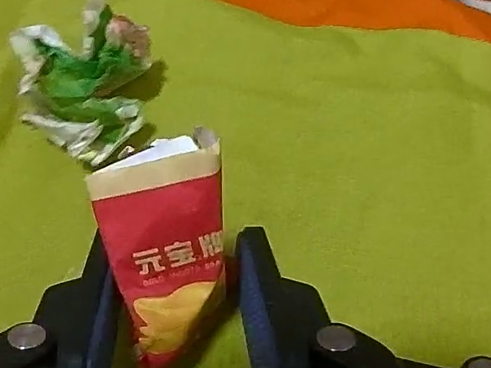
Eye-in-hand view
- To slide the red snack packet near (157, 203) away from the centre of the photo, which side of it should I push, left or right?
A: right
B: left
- A
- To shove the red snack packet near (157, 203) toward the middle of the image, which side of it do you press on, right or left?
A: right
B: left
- B
